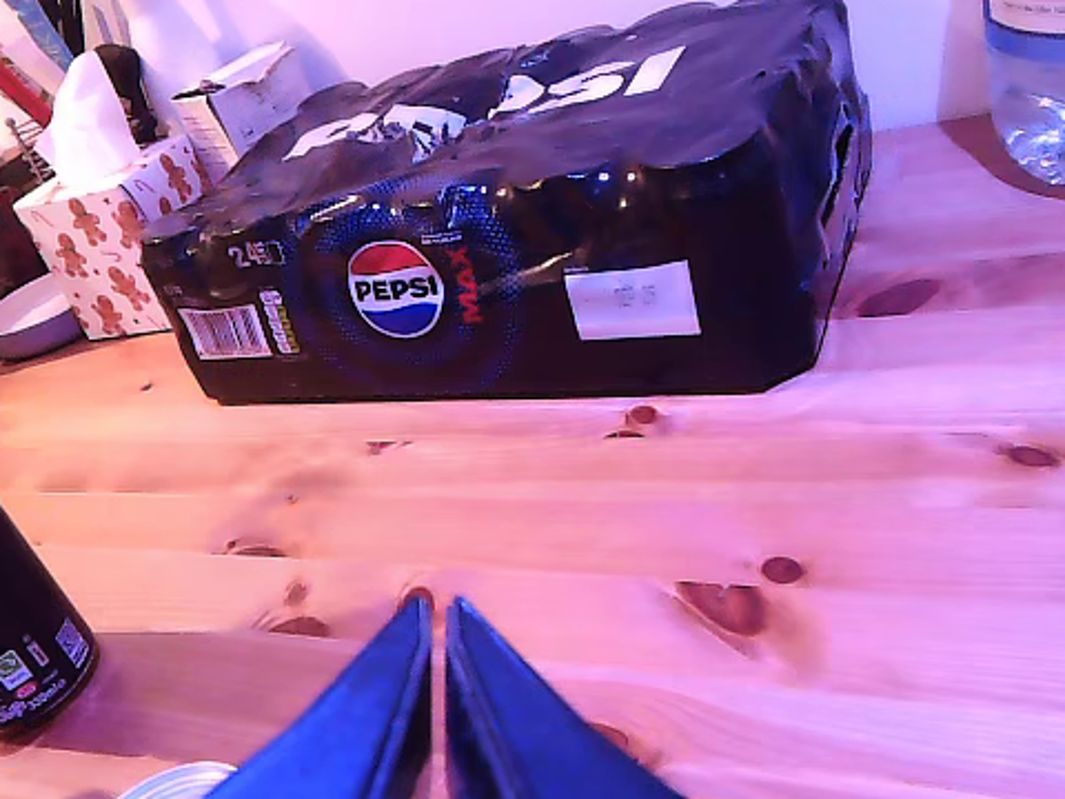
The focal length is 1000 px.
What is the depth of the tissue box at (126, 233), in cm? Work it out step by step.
Physical span ≈ 12.5 cm
Opposite edges: (106, 180), (163, 329)
Span in the image = sqrt((163 - 106)^2 + (329 - 180)^2) = 160 px
Distance = focal length * physical span / span in the image = 1000 * 12.5 / 160 = 78.1 cm
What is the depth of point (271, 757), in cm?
8.9
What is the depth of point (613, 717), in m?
0.36
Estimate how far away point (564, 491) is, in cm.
47.0
